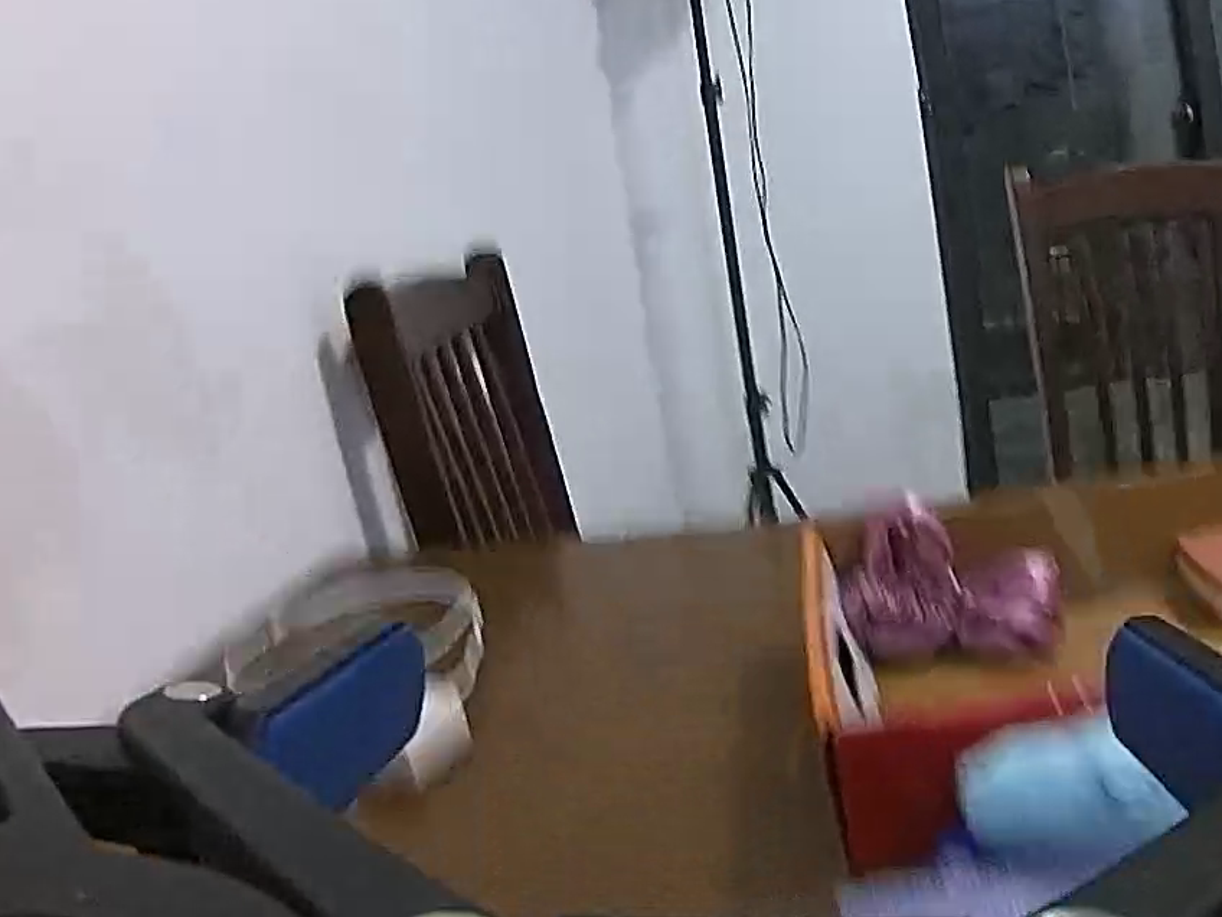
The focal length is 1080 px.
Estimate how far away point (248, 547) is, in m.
0.780
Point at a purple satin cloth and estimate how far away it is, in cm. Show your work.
Position in the image: (912, 600)
Edges: (845, 578), (1059, 578)
Size in pixels = 1059 - 845 = 214 px
Physical size ≈ 11.3 cm
Distance from the camera = focal length × physical size / size in pixels = 1080 × 11.3 / 214 = 57.0 cm
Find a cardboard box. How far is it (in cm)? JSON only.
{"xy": [897, 731], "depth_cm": 36.3}
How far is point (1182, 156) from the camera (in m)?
2.110
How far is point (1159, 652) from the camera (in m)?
0.123
